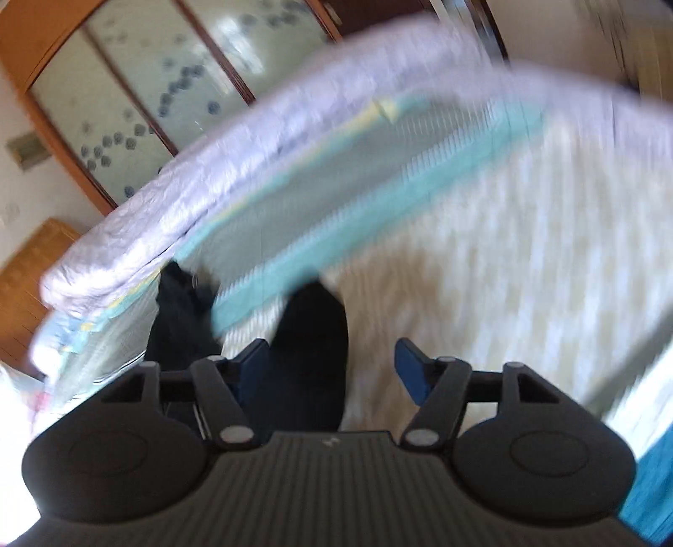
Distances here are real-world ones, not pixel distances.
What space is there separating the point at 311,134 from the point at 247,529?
2.368 ft

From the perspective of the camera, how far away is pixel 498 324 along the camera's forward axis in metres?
0.162

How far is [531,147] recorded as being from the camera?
25.2cm

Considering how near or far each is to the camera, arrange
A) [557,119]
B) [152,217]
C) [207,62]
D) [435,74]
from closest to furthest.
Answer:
[557,119] < [435,74] < [152,217] < [207,62]

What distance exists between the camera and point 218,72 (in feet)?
5.415

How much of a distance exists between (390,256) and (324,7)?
2.139 meters

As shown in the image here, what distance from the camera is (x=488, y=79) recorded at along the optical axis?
1.393 feet

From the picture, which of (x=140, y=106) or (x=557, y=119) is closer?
(x=557, y=119)

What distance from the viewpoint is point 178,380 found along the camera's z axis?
81 millimetres

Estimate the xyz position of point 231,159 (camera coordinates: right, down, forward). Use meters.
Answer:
(-0.278, -0.316, 0.814)

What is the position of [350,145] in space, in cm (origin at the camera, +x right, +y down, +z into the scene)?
(3.3, -20.7, 48.7)

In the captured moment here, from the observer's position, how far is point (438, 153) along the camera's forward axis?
334 mm

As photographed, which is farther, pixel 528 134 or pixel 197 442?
pixel 528 134

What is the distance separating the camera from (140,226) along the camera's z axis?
853mm

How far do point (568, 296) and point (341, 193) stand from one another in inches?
11.65

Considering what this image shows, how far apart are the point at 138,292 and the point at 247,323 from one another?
420 millimetres

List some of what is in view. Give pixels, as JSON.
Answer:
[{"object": "pants", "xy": [311, 349]}]

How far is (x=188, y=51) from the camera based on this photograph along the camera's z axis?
4.974 feet
